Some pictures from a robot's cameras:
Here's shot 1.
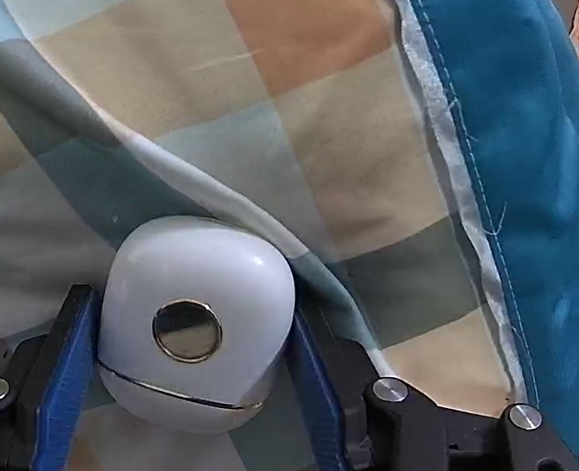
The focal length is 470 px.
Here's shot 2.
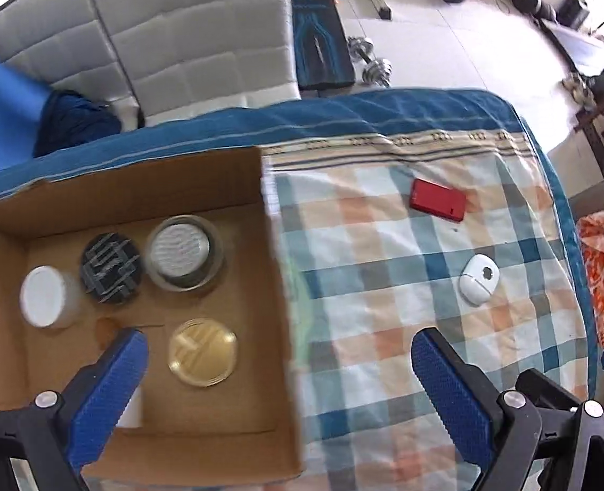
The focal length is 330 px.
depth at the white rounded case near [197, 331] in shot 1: 9.9 cm.
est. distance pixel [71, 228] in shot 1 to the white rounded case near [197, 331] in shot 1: 3.7 cm.
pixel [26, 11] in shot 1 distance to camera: 7.4 cm.
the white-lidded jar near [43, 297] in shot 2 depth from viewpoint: 25.8 cm.
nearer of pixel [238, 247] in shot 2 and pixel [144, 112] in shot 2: Pixel [238, 247] in shot 2.
